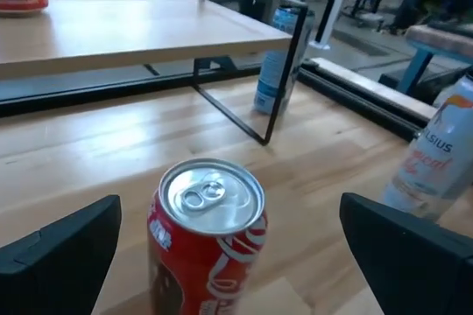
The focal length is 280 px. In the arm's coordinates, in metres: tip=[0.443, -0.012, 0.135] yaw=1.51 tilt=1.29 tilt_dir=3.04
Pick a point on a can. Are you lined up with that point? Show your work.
Can: at (207, 218)
Going straight down, the gripper lands at: (216, 259)
Offset right in the picture ≈ -0.006 m
Offset up in the picture ≈ 0.015 m
Picture right, in the arm's axes = (cos(yaw), sin(yaw)) = (cos(1.51), sin(1.51)) = (0.061, 0.998)
Picture up, in the arm's axes = (-sin(yaw), cos(yaw)) = (-0.998, 0.061)
Move = offset right * picture right + offset up * picture up = -0.006 * (0.061, 0.998) + 0.015 * (-0.998, 0.061) = (-0.015, -0.005) m
Target = tip + move = (0.443, -0.012) + (-0.015, -0.005) = (0.428, -0.017) m
Length of the move = sqrt((-0.015)^2 + (-0.005)^2) = 0.016 m
Lined up (within 0.02 m)? 0.016 < 0.02, so yes
